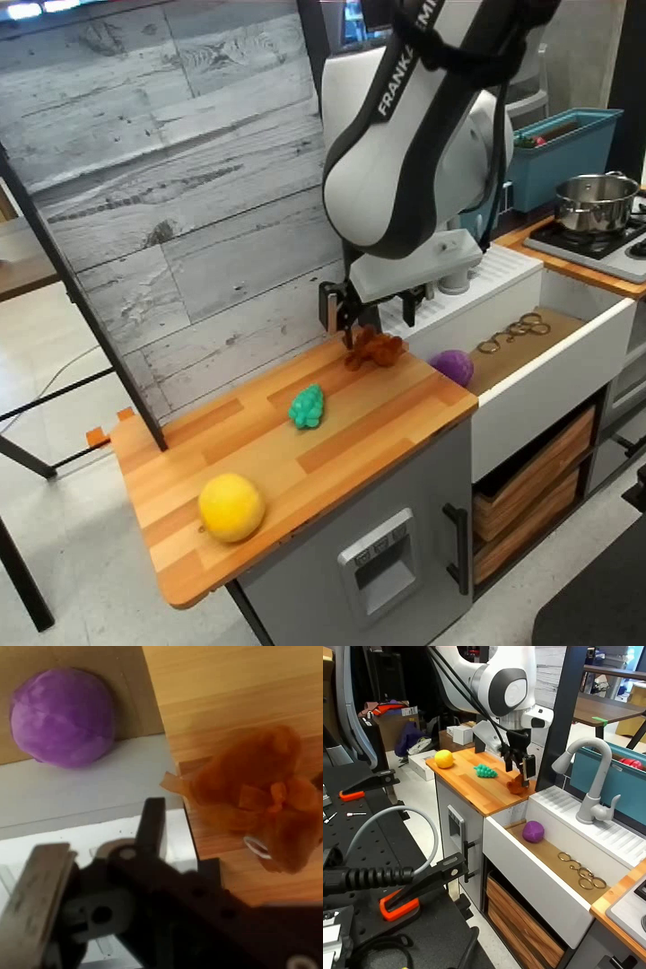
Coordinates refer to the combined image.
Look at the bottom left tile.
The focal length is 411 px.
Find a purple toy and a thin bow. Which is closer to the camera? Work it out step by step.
Purple toy: at (64, 716), depth ≈ 24.7 cm
Thin bow: at (278, 796), depth ≈ 17.7 cm
Comparison: 17.7 < 24.7
Answer: thin bow
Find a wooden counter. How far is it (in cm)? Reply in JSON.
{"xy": [307, 671], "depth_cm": 18.4}
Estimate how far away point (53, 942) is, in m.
0.085
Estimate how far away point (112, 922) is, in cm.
11.6
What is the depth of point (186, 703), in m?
0.192
